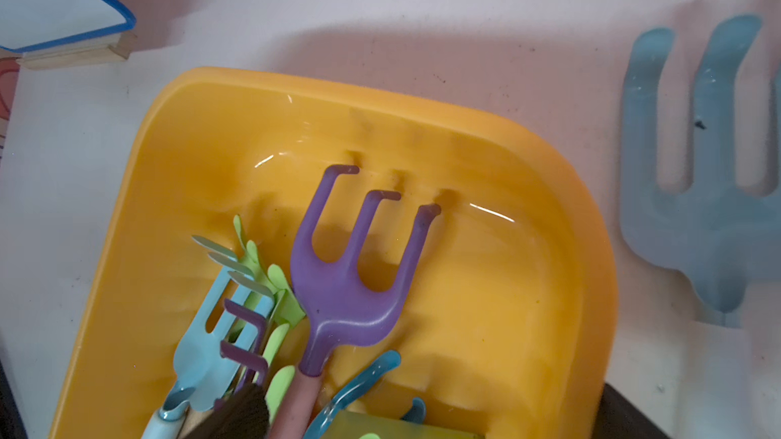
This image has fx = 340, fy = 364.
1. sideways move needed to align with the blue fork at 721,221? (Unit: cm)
right 11 cm
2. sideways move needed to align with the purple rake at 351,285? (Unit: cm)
left 4 cm
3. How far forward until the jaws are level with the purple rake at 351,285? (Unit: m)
approx. 0.07 m
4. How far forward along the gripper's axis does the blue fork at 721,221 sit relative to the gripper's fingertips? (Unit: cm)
approx. 5 cm
